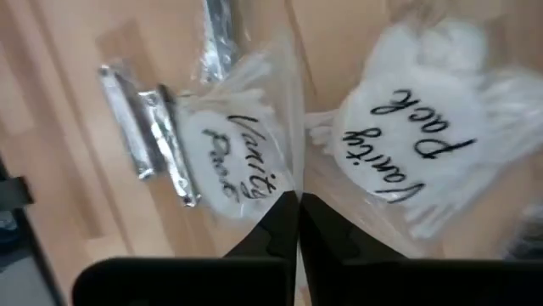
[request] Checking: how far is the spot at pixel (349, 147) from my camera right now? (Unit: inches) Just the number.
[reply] 5.0
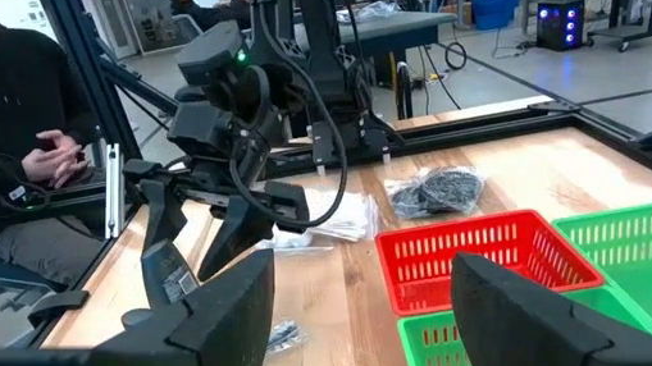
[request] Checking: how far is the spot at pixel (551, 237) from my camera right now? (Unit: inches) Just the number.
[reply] 13.9
